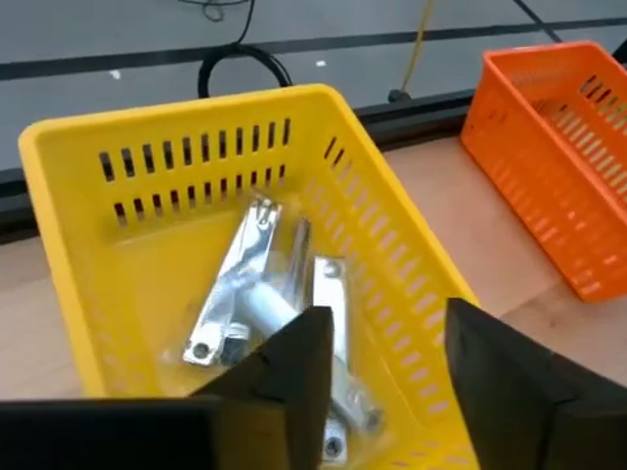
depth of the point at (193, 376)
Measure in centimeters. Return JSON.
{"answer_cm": 16}
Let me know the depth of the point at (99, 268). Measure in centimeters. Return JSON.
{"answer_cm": 16}
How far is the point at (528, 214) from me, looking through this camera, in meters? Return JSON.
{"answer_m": 0.23}
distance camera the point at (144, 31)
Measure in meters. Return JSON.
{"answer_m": 1.54}
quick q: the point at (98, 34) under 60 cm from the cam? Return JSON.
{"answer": false}
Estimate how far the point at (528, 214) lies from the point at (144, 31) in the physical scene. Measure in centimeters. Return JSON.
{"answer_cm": 165}
